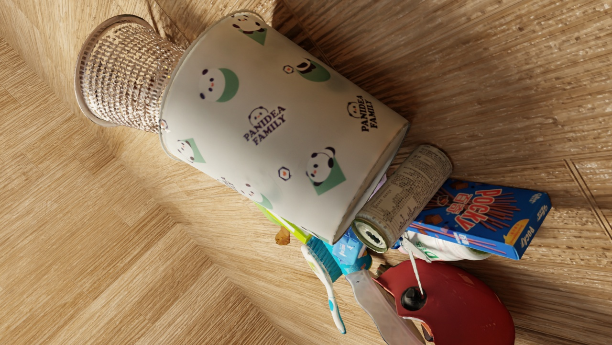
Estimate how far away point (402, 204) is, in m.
0.524
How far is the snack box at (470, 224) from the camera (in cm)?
53.7
